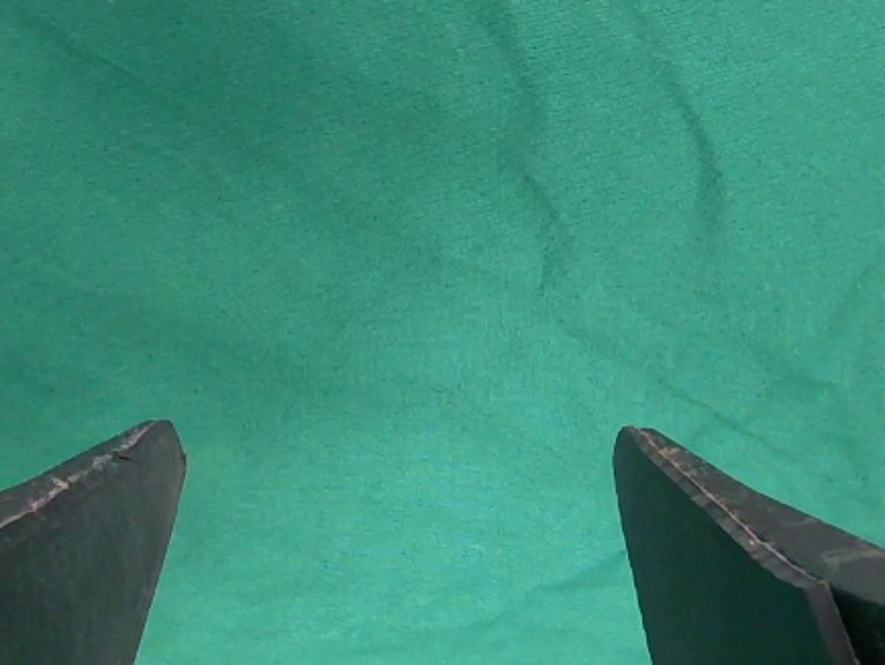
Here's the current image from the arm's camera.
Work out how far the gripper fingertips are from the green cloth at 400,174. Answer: ~0.093 meters
